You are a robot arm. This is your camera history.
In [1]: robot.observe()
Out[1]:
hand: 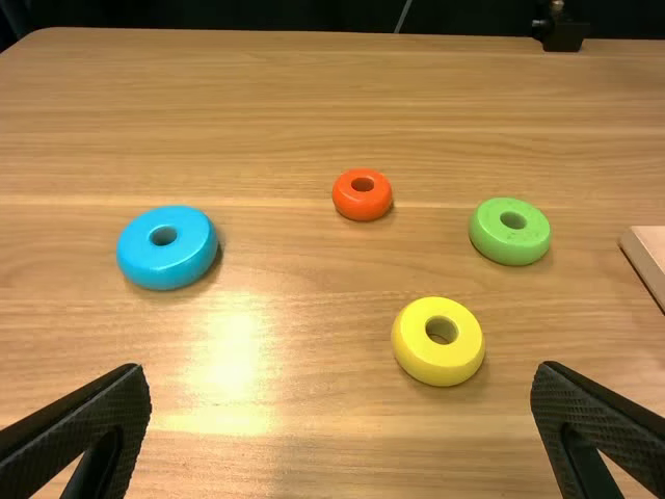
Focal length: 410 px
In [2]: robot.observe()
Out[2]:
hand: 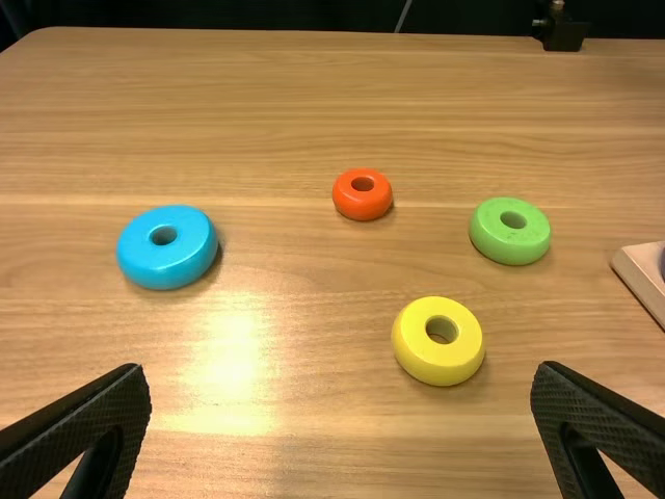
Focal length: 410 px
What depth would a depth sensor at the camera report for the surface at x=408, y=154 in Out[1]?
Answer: Around 13.9 inches.
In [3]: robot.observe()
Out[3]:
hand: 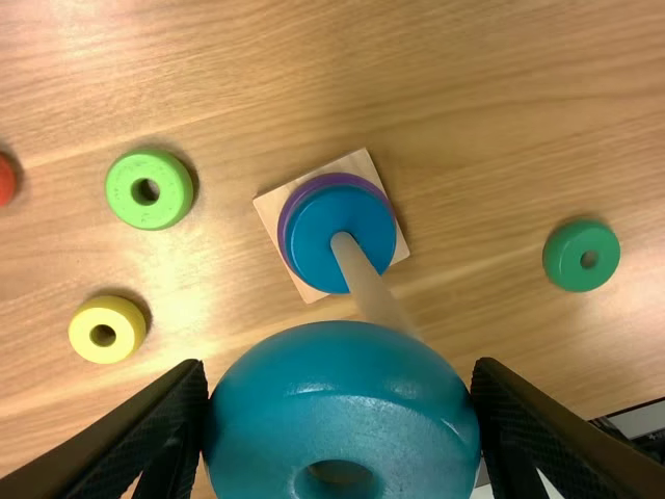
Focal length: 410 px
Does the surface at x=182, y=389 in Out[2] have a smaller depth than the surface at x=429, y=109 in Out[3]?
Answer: Yes.
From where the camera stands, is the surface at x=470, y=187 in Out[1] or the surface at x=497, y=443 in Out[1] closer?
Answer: The surface at x=497, y=443 in Out[1].
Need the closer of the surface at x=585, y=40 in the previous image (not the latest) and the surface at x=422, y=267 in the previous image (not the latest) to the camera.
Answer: The surface at x=422, y=267 in the previous image (not the latest).
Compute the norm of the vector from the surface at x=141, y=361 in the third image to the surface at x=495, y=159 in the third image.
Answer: Around 12.1 inches.
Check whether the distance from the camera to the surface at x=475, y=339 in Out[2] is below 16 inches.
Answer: Yes.
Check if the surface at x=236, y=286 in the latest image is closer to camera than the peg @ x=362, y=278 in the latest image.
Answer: No.
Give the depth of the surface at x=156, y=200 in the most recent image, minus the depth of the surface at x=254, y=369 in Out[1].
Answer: 2.4 inches.
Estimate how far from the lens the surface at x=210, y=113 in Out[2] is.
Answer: Around 15.4 inches.
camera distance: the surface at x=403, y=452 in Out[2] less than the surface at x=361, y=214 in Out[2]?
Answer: Yes.
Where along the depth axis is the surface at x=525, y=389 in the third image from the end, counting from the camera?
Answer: Around 8.2 inches.
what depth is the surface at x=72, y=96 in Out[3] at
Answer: Around 10.0 inches.
